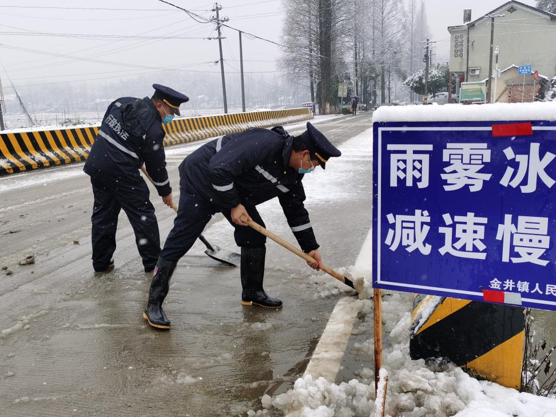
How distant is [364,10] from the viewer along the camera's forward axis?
5458 cm

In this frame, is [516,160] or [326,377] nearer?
[516,160]

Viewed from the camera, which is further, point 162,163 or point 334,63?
point 334,63

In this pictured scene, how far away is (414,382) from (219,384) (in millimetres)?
1034

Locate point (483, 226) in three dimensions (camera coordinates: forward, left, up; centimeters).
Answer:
(195, -80, -7)

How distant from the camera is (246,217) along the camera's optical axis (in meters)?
3.30

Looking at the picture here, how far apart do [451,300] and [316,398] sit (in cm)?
88

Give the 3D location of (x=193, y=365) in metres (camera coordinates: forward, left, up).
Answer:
(2.92, 0.49, -0.92)

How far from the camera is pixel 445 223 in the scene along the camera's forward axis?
202 cm

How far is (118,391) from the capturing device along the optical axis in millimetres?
2670

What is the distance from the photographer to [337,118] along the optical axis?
37030 mm

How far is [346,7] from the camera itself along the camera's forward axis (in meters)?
46.1

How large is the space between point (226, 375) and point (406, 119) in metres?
1.72

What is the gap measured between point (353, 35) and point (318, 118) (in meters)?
15.0

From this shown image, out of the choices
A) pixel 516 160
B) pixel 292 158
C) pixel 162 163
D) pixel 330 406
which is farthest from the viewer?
pixel 162 163

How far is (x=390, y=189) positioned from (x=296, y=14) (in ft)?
157

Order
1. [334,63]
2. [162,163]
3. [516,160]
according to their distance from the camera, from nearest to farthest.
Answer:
[516,160] < [162,163] < [334,63]

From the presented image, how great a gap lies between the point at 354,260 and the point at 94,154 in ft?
8.16

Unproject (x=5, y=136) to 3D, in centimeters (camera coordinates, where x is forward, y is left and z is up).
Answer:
(1177, 631, 166)

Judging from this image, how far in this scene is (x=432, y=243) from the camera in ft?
6.77

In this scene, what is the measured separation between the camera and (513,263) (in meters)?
1.91

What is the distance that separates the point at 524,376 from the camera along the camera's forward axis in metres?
2.55

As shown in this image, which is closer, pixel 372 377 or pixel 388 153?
pixel 388 153
